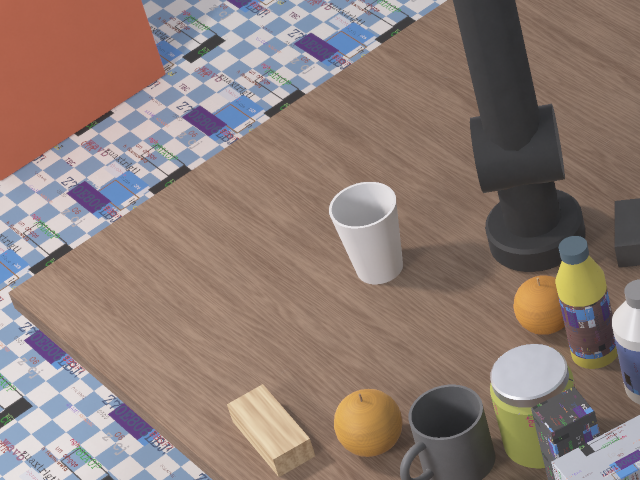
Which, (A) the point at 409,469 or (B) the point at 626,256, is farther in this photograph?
(B) the point at 626,256

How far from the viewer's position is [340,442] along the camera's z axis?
2827 mm

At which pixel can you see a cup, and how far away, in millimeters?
(369, 230), 2970 millimeters

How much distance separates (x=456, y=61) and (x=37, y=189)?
117.4 cm

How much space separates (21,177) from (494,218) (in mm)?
1468

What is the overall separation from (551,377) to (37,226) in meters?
1.658

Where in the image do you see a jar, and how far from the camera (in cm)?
[523, 390], 271.5 cm

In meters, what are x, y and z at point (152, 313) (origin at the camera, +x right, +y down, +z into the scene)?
(-0.193, 0.085, 3.086)

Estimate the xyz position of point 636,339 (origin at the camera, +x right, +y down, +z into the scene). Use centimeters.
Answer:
(32.4, 10.2, 274.6)

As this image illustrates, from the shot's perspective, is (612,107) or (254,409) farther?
(612,107)

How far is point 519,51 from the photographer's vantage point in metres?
2.824

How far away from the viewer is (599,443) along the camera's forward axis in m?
2.406

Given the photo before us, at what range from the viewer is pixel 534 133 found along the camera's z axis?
2.900 meters

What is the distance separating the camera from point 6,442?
152.65 inches

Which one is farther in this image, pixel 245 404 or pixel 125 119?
pixel 125 119

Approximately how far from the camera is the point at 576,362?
9.434 ft

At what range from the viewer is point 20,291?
316.5 cm

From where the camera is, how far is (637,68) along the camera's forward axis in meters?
3.220

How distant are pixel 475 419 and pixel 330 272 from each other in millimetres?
340
